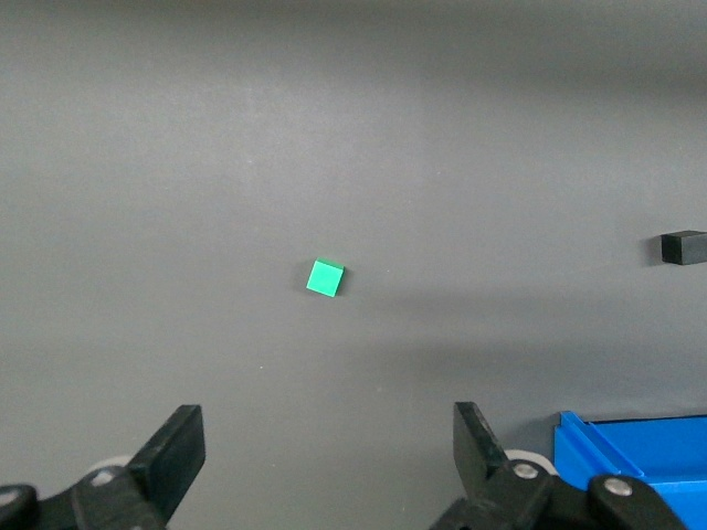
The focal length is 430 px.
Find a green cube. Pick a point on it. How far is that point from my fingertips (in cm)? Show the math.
Where the fingertips would meet: pixel (330, 431), depth ≈ 16.4 cm
Green cube: pixel (325, 278), depth ≈ 52.3 cm
Forward = object depth − fingertip depth = 52.3 − 16.4 = 35.9 cm
Right of the fingertips ≈ -2.8 cm
Down from the fingertips ≈ -5.1 cm
Total distance = √(forward² + right² + down²) = √(35.9² + (-2.8)² + (-5.1)²) = 36.4 cm
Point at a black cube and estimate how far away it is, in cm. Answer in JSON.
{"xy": [682, 246], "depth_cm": 51.3}
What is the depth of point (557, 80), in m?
0.512
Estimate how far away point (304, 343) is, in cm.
56.4
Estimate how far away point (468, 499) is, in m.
0.092
